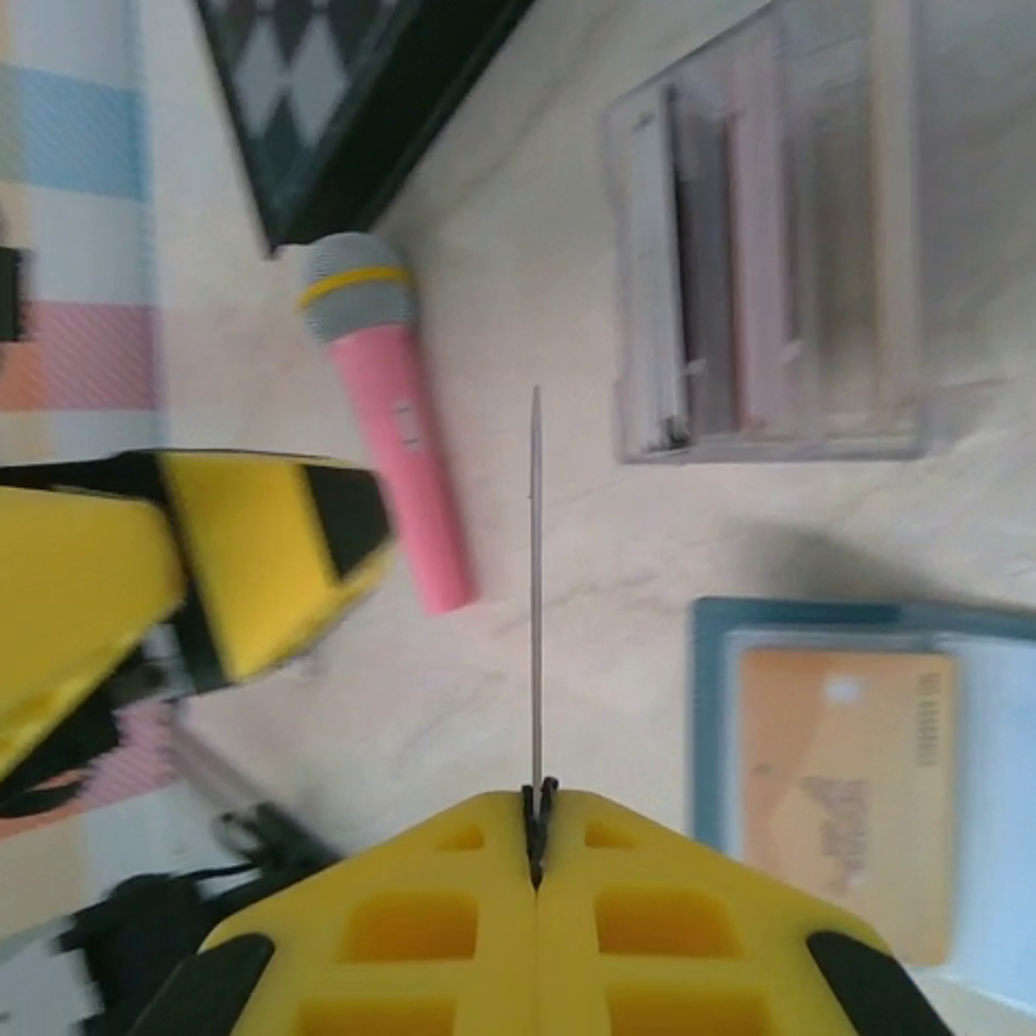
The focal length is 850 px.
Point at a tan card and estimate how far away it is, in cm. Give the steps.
Location: (847, 732)
Edges: (742, 804), (950, 809)
Span in pixels = √((950 − 742)² + (809 − 804)²) = 208 px
Actual span ≈ 5.3 cm
Depth = focal length × actual span ÷ span in pixels = 850 × 5.3 ÷ 208 = 21.7 cm
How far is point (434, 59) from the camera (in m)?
0.335
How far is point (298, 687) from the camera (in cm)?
54.4
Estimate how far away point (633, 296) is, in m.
0.228
